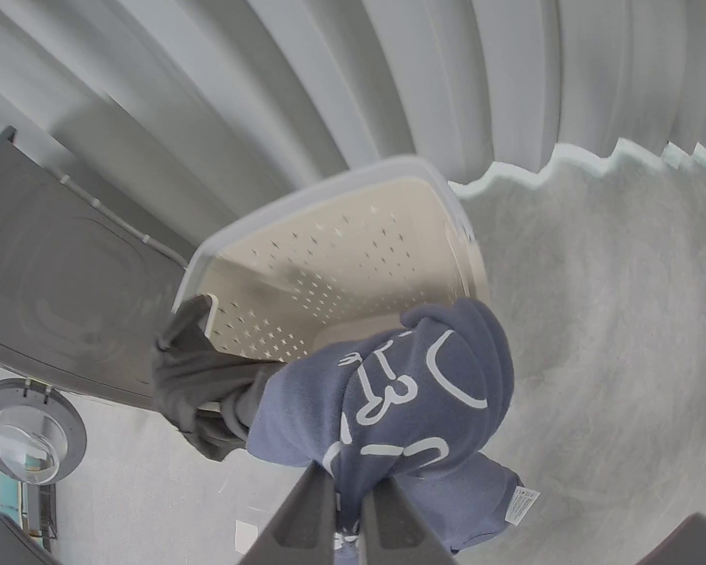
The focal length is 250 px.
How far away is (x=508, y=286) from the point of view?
19.50 inches

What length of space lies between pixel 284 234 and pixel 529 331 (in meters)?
0.476

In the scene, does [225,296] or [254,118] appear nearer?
[225,296]

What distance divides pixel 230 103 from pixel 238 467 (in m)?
0.887

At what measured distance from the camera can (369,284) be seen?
47.3 cm

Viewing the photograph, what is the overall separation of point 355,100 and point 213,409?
572 millimetres

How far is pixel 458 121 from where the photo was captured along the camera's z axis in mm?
506

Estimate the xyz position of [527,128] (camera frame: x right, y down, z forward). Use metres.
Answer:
(0.417, -0.382, 0.503)

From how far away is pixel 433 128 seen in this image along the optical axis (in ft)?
1.816

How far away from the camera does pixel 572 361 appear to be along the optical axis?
367mm

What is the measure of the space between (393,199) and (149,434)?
117.5 centimetres

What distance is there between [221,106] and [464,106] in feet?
1.779

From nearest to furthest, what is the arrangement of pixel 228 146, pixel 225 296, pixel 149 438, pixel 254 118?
pixel 225 296 → pixel 254 118 → pixel 228 146 → pixel 149 438

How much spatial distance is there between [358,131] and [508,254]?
0.433 meters

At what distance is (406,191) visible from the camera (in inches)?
11.56

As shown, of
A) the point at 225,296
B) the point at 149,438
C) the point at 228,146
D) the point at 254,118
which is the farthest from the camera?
the point at 149,438

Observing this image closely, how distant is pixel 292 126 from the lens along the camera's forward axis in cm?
51.1

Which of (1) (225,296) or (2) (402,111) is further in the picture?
(2) (402,111)

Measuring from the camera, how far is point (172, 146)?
483 millimetres

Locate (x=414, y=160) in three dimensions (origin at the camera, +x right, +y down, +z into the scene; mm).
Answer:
(66, -134, 264)

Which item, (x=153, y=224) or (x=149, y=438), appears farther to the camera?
(x=149, y=438)

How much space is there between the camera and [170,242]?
2.112 ft

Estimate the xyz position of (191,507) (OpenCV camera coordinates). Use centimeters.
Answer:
(-48.8, 66.2, 49.1)
